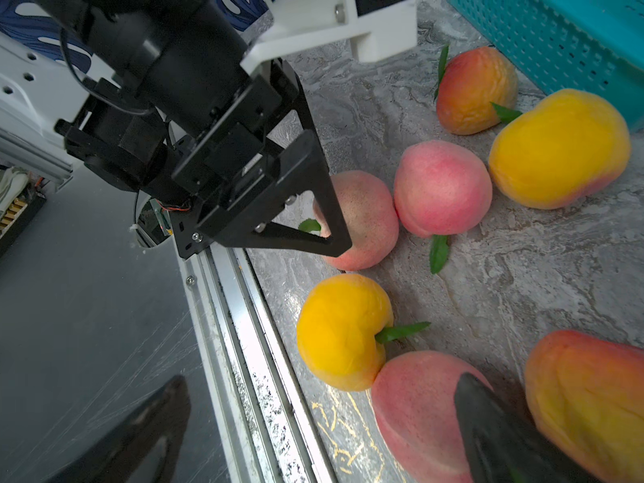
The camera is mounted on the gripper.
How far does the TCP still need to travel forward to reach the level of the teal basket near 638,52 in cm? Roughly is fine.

11

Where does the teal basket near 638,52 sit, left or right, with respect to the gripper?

right

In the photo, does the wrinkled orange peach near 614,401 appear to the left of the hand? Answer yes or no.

No

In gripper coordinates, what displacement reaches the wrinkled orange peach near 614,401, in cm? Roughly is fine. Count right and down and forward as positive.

(14, 4, 2)

